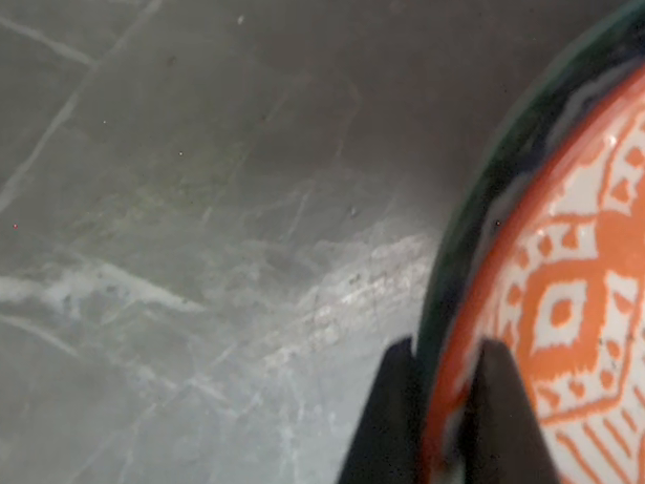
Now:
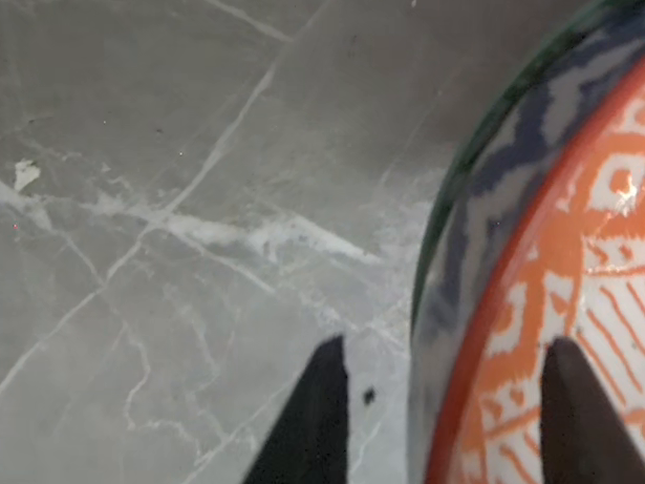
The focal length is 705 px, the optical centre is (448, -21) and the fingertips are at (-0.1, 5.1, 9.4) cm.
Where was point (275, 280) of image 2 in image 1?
[78, 340]
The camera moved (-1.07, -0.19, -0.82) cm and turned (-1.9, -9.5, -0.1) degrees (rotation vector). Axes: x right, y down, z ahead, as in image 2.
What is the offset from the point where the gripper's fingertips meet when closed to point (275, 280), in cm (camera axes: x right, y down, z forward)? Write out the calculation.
In image 1: (78, 340)
Lens distortion: small
Without the rotation = (78, 340) rotated by (1.9, 9.5, 0.1) degrees = (220, 287)
Shift in x = 220 - 275 = -55 px
Pixels from centre = 220 - 448 = -228 px
Depth = (focal length * move right - pixels from centre * move ahead) / shift = (705 * (-1.07) - (-228) * (-0.82)) / (-55) = (-754.35 - 186.96) / (-55) = -941.31 / (-55) = 17.1 cm
Right of the camera ~ -4.2 cm
Down from the camera ~ 6.8 cm
Offset = (right, down, depth) - fingertips = (-4.2, 6.8, 17.1) - (-0.1, 5.1, 9.4) = (-4.1, 1.7, 7.7) cm
Between the fingers? no
